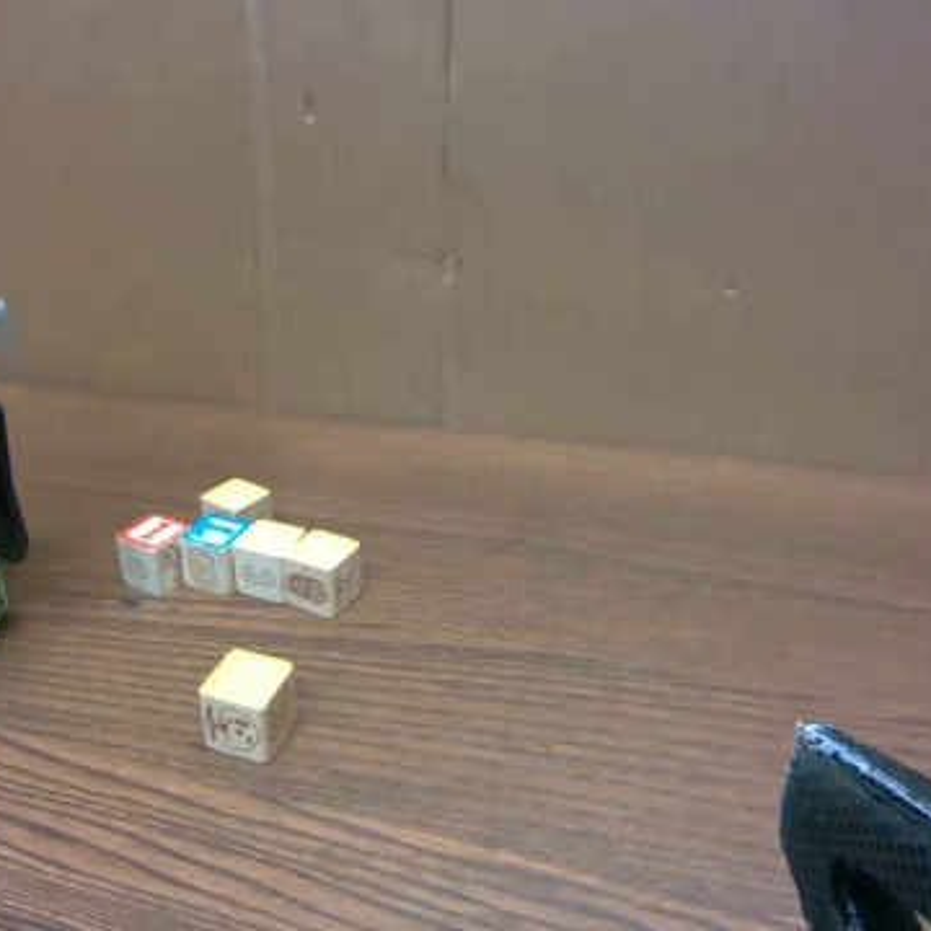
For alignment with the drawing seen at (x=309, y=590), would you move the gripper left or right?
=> Left!
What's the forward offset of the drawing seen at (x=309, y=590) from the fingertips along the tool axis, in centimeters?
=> 29.3 cm forward.
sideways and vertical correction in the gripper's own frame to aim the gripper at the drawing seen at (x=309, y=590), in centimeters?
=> 3.5 cm left / 16.8 cm down.
